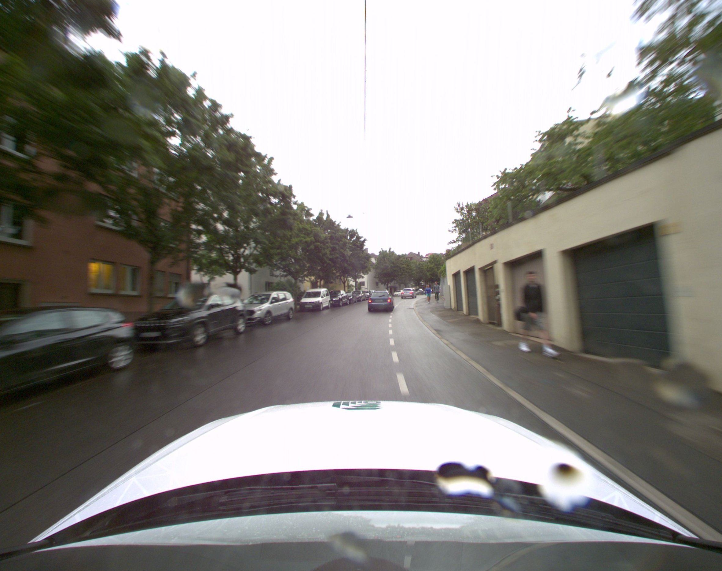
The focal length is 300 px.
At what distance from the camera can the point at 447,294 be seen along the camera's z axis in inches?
774

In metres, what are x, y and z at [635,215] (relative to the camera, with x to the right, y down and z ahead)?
(4.38, -1.09, 4.89)

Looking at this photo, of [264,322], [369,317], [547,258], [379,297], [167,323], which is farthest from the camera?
[379,297]

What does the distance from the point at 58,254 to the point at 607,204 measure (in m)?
16.5

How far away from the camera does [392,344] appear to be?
27.7 feet

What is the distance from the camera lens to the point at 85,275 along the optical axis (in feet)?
38.4

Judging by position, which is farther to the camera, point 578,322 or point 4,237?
point 4,237

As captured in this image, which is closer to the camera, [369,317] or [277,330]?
[277,330]

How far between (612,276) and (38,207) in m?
14.7

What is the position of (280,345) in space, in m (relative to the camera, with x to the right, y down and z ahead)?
(-2.27, 1.65, 8.19)

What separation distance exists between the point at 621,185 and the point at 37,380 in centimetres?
1014

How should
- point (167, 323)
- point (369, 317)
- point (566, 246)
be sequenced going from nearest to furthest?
point (566, 246), point (167, 323), point (369, 317)

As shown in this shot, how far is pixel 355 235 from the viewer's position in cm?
4261

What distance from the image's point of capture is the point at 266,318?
14.5 m

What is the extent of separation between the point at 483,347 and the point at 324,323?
7541mm

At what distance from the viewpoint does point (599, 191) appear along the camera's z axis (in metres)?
5.56

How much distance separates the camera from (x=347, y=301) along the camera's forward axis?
31.3 m

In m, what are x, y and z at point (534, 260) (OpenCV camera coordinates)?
(4.70, -0.68, 8.24)

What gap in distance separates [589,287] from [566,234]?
3.94 feet

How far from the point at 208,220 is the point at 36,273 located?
627cm

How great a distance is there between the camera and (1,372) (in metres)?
4.13

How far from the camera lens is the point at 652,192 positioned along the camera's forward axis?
457cm

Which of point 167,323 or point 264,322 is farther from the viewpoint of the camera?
point 264,322
